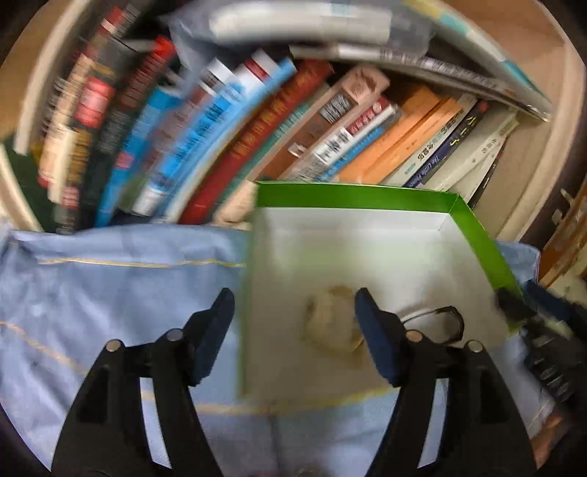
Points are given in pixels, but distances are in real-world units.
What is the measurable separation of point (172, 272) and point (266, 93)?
0.695 ft

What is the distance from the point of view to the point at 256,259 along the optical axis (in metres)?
0.239

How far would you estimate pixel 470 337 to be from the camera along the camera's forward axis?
7.12 inches

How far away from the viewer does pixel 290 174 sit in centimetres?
23.5

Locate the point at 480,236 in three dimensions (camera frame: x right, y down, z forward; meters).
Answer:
(0.235, 0.004, 0.213)

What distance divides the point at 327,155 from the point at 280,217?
0.093m

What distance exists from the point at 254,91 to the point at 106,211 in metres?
0.230

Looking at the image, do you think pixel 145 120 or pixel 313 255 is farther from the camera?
pixel 313 255

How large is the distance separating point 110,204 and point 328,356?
0.972 ft

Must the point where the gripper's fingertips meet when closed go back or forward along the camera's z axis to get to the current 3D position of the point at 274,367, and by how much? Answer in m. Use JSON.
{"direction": "forward", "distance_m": 0.040}

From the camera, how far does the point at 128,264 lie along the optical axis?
0.232m

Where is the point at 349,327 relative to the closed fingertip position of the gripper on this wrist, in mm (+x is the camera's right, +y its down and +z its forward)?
(50, 48, 53)

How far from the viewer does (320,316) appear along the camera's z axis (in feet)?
0.596

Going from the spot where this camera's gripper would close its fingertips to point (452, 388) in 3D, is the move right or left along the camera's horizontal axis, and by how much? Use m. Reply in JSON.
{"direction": "right", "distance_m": 0.058}

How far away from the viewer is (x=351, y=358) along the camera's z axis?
0.177 m

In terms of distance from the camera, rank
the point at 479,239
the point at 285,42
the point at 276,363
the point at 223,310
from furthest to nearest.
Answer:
1. the point at 479,239
2. the point at 276,363
3. the point at 285,42
4. the point at 223,310

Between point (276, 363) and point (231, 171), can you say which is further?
point (231, 171)

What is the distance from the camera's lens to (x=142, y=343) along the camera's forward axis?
0.167 meters

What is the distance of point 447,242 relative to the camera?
0.916ft

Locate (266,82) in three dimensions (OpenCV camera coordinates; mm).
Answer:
(-23, -128, 160)

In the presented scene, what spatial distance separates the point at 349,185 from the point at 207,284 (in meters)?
0.187

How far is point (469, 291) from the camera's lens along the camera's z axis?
0.724 ft

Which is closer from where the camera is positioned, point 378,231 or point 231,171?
point 231,171

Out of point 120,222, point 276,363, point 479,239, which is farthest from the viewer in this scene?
point 120,222

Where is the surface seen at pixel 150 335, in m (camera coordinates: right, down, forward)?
(-0.143, 0.102, 0.176)

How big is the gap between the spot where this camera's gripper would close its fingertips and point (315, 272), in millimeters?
119

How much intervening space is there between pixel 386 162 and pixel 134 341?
33.3 centimetres
